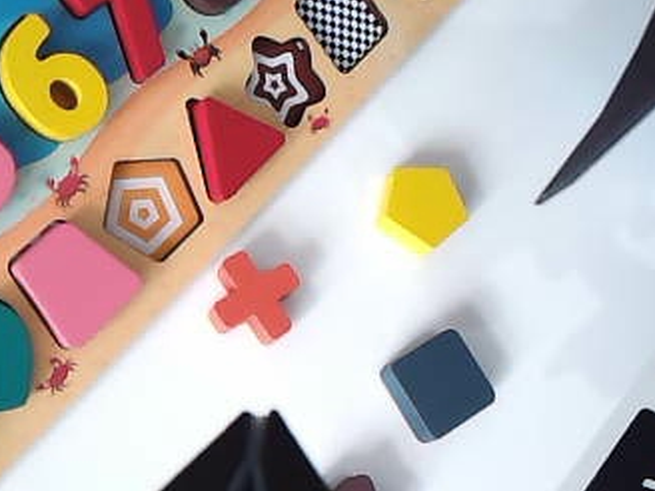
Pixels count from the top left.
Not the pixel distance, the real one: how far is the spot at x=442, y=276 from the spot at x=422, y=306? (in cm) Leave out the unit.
1.6

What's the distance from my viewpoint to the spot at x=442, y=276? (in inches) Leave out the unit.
14.1

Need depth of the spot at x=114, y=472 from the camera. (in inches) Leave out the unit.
11.5

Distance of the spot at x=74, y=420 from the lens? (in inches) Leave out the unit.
11.5

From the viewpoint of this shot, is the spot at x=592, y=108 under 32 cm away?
nope

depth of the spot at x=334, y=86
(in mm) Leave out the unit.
356

